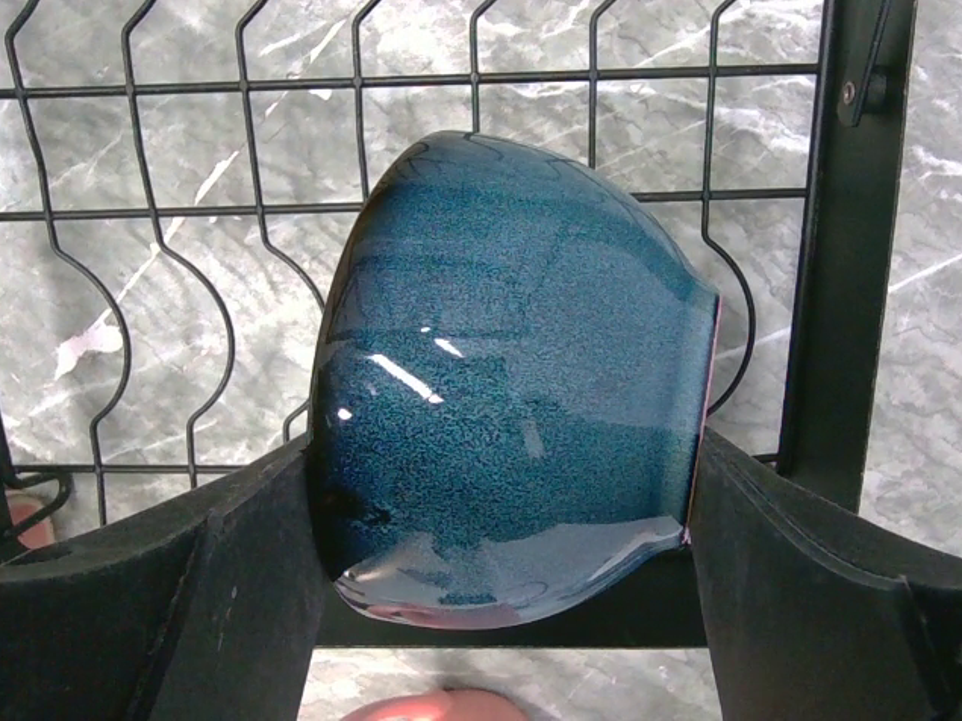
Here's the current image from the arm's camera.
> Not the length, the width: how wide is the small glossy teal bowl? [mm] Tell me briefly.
The true width of the small glossy teal bowl is 72 mm.
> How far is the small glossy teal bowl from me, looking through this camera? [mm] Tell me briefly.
The z-distance from the camera to the small glossy teal bowl is 111 mm.
